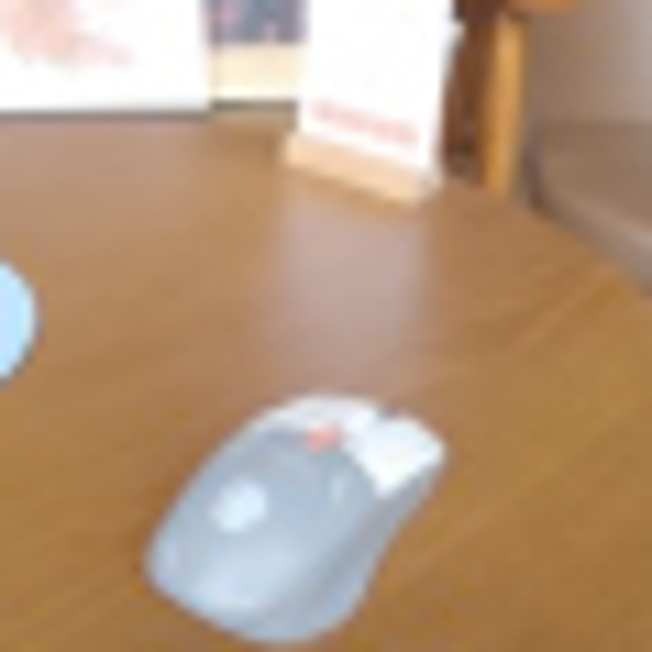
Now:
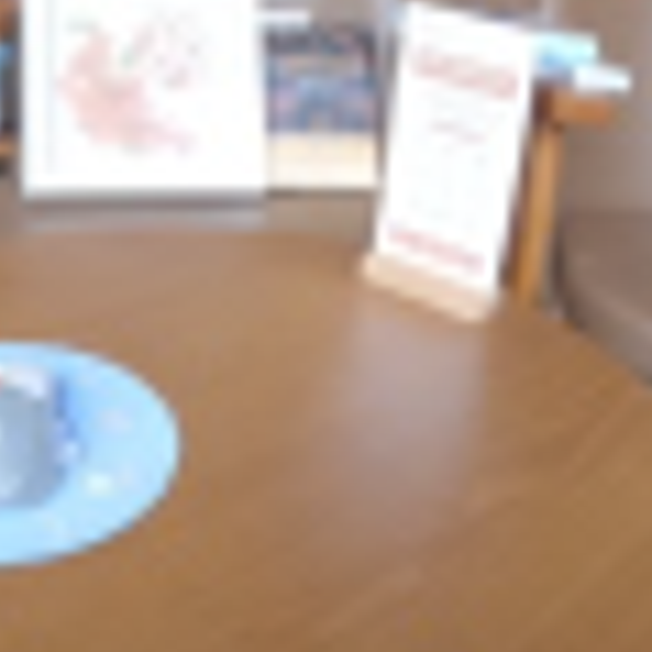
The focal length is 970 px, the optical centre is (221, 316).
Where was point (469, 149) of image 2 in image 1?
[393, 5]
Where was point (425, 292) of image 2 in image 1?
[354, 172]
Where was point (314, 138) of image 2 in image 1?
[263, 49]
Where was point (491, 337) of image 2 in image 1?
[431, 217]
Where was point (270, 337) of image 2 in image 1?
[170, 220]
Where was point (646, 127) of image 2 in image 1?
[625, 35]
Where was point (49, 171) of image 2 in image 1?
out of view
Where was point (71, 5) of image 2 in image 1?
out of view
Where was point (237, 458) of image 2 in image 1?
[105, 341]
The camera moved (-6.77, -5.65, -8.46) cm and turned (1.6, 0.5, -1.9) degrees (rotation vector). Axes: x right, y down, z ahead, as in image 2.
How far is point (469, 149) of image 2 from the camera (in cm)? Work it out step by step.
Match in image 1: (393, 5)
Lens distortion: too large to triangulate
Depth ≈ 66.8 cm
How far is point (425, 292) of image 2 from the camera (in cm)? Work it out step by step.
Match in image 1: (354, 172)
Lens distortion: small
With the camera's turn undone = (354, 172) rotated by (-1.6, -0.5, 1.9) degrees = (349, 204)
Parallax in y = 204 - 292 = -88 px
Pixels from centre = 204 - 316 = -112 px
Depth = (focal length * move down - pixels from centre * move ahead) / parallax = (970 * (-5.65) - (-112) * (-8.46)) / (-88) = (-5480.5 - 947.52) / (-88) = -6428.02 / (-88) = 73.0 cm
